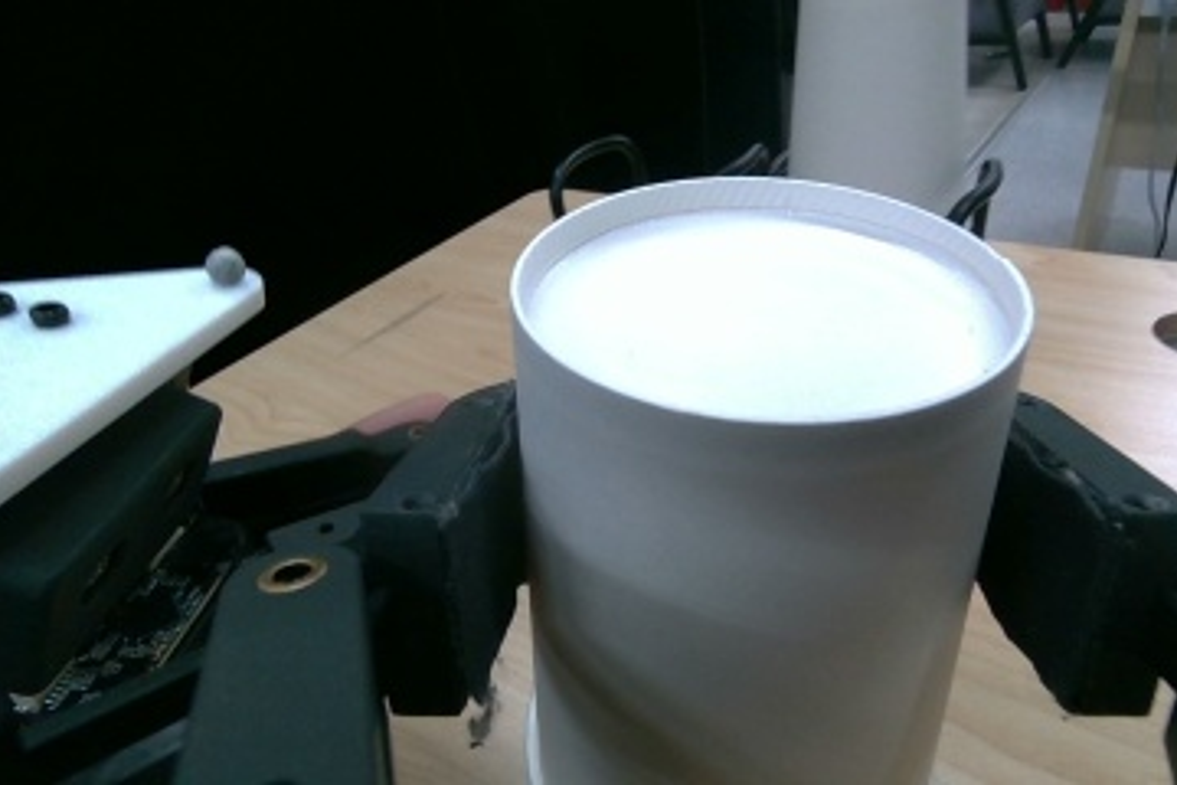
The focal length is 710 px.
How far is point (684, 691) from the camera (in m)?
0.07
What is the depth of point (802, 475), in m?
0.06
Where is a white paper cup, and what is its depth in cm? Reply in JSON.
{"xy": [776, 328], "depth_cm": 7.7}
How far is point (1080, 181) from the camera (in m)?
2.09
